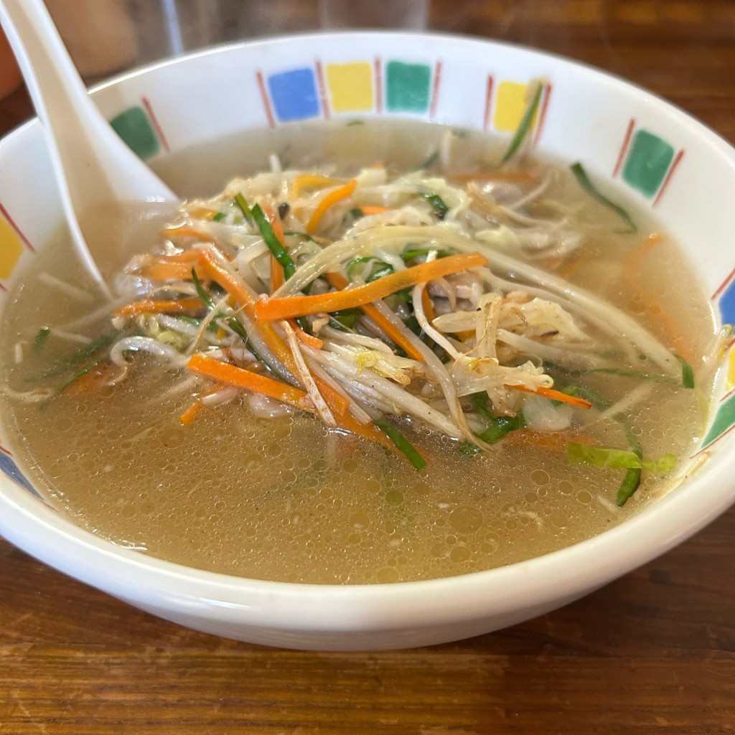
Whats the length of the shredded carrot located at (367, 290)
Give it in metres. 0.057 m
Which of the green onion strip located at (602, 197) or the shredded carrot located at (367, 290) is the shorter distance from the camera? the shredded carrot
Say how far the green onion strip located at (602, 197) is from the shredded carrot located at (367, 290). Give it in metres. 0.090 m
